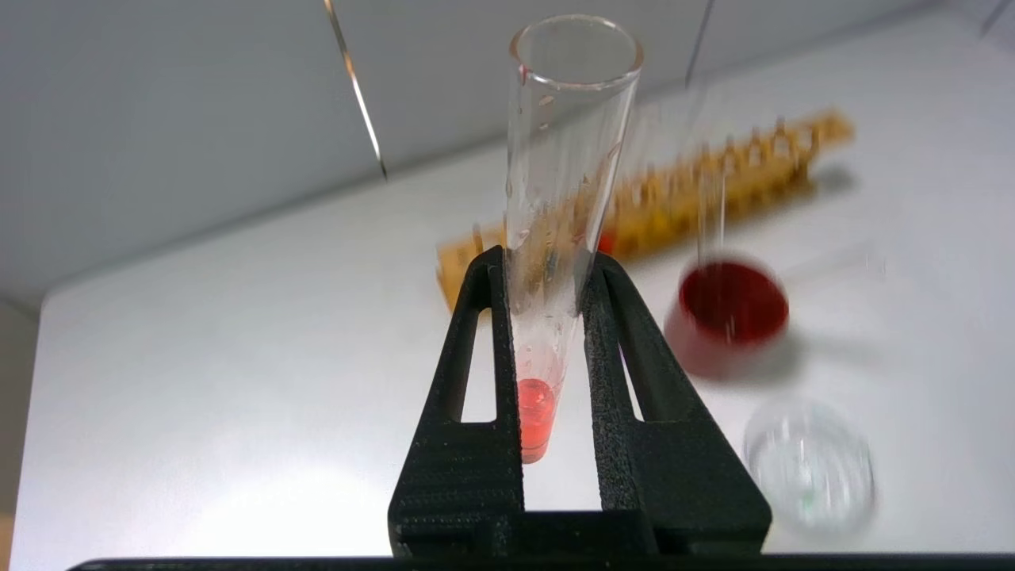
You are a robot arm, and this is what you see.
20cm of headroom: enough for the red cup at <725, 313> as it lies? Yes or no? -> yes
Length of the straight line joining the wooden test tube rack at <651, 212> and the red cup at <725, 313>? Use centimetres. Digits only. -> 10.9
